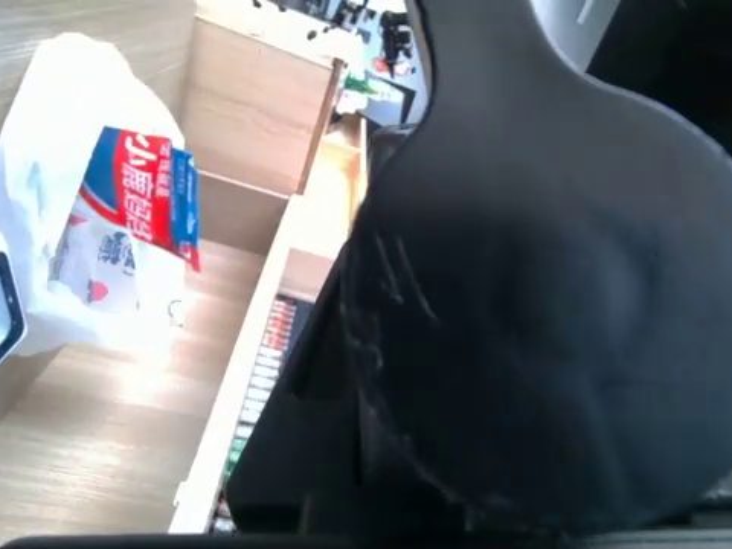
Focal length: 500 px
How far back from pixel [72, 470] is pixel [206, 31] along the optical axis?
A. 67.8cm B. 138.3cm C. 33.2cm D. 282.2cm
C

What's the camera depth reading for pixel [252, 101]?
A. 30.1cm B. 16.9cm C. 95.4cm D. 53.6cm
C

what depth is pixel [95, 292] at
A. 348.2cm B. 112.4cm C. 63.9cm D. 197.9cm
C

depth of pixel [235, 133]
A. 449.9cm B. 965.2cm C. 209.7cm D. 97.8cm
D

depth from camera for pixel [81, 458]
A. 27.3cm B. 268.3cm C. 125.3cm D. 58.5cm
D

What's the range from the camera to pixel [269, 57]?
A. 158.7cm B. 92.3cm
B

